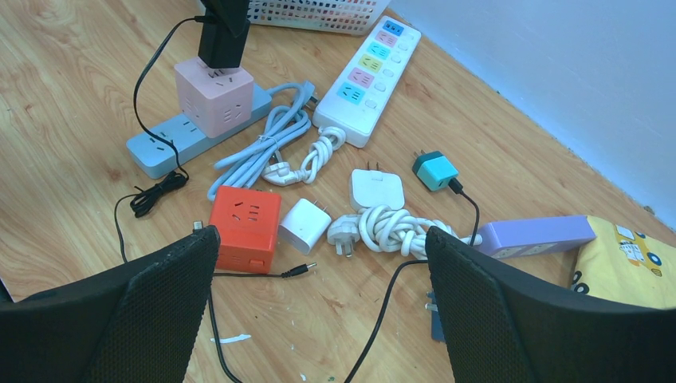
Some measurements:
Input: Treating the image as a 2D array with row 0 at the bottom, is the black plug in a higher-numbered row than the red cube socket?
Output: yes
Input: Reading the picture downward from its upper edge, which comes last, the black plug or the pink cube at [213, 97]?
Output: the pink cube
